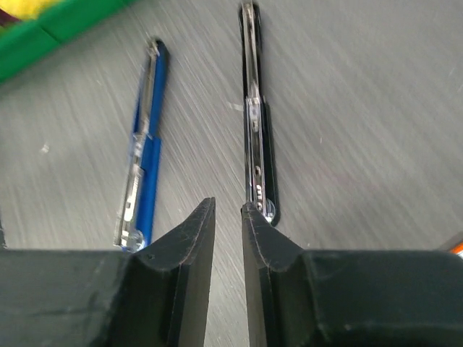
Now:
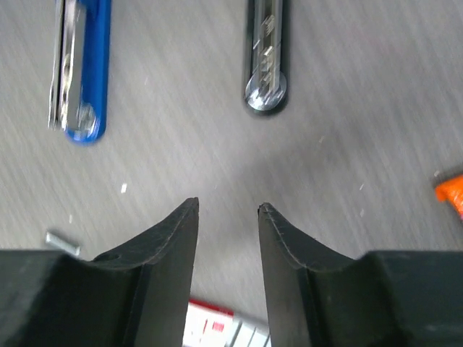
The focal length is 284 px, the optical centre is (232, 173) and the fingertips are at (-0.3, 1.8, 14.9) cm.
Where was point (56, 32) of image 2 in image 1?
[124, 184]
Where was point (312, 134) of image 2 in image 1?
[301, 240]
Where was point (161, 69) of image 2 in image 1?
[190, 201]
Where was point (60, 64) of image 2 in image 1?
[124, 203]
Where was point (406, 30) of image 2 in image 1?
[356, 163]
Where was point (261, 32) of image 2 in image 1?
[254, 173]
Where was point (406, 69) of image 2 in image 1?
[361, 189]
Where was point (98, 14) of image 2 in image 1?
[151, 169]
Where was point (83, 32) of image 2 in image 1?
[141, 182]
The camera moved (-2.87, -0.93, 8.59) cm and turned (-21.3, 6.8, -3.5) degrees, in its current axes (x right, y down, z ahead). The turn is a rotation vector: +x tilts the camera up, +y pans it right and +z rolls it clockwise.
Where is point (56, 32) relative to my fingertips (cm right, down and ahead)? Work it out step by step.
In image 1: (124, 184)
Lens distortion: small
Corrected for the turn = (124, 184) rotated by (21.3, -6.8, 3.5) degrees = (77, 63)
Parallax in y = 63 - 32 = 31 px
Pixels from centre = 63 - 173 = -110 px
Depth = (focal length · move down - pixels from centre · move ahead) / parallax = (284 · (-0.93) - (-110) · 8.59) / 31 = (-264.12 - (-944.9)) / 31 = 680.78 / 31 = 22.0 cm
Right of the camera ≈ -13.8 cm
Down from the camera ≈ -11.0 cm
From the fingertips = (right, down, depth) - fingertips = (-13.8, -11.0, 22.0) - (-0.3, 1.8, 14.9) = (-13.5, -12.8, 7.1) cm
Between the fingers? no
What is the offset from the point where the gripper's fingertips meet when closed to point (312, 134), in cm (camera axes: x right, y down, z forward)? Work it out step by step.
In image 1: (301, 240)
Lens distortion: small
Corrected for the turn = (301, 240) rotated by (21.3, -6.8, 3.5) degrees = (264, 136)
Parallax in x = 264 - 312 = -48 px
Pixels from centre = 264 - 232 = 32 px
Depth = (focal length · move right - pixels from centre · move ahead) / parallax = (284 · (-2.87) - 32 · 8.59) / (-48) = (-815.08 - 274.88) / (-48) = -1089.96 / (-48) = 22.7 cm
Right of the camera = (x - centre x) · depth / focal length = (312 - 232) · 22.7 / 284 = 6.4 cm
Down from the camera = (y - centre y) · depth / focal length = (134 - 173) · 22.7 / 284 = -3.1 cm
From the fingertips = (right, down, depth) - fingertips = (6.4, -3.1, 22.7) - (-0.3, 1.8, 14.9) = (6.7, -4.9, 7.8) cm
Between the fingers? no
